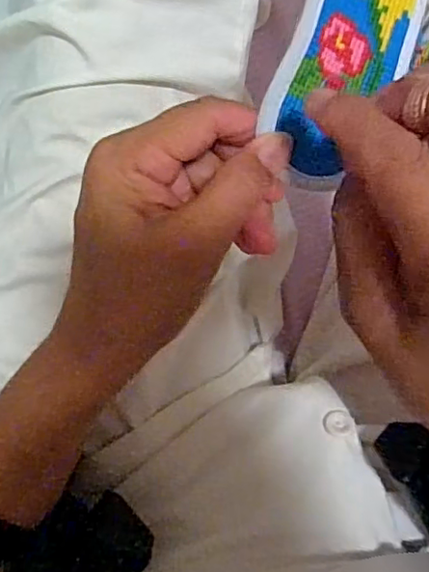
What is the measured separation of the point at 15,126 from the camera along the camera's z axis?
0.300 metres

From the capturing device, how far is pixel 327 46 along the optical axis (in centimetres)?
21.6

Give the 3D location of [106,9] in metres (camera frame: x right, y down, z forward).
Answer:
(-0.053, -0.136, 0.267)

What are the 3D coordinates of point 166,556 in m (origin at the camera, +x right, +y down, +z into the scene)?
(-0.024, 0.126, 0.306)

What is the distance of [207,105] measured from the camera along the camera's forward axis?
215 millimetres

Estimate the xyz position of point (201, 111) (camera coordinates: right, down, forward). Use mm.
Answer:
(-5, -67, 213)

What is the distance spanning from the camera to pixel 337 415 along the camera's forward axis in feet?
1.084

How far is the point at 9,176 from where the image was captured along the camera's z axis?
1.022 ft

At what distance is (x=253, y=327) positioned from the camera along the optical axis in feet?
1.266

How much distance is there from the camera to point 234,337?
0.362 metres

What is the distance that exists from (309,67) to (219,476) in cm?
21.2

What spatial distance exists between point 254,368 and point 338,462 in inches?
2.81

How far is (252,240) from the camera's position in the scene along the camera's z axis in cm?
24.1

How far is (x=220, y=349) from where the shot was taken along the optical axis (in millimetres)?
353
